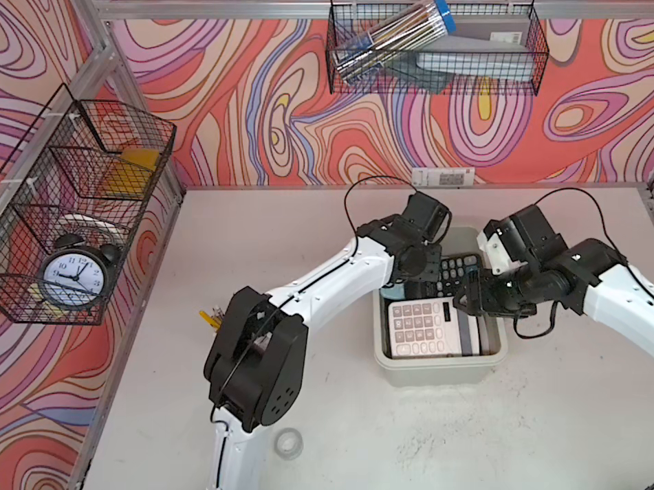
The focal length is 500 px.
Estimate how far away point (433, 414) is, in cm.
88.0
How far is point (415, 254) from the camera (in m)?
0.71
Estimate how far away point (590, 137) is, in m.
1.17
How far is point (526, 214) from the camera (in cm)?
64.5
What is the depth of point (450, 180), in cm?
123.2
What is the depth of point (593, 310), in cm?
56.3
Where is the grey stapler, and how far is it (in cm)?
(490, 57), 89.8 cm
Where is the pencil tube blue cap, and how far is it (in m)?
(431, 19), 0.791 m
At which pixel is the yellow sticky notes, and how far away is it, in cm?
(131, 175), 79.9 cm
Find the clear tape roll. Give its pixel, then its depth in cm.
(287, 442), 84.9 cm
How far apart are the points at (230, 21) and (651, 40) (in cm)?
81.9
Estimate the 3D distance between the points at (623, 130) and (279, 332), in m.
0.98
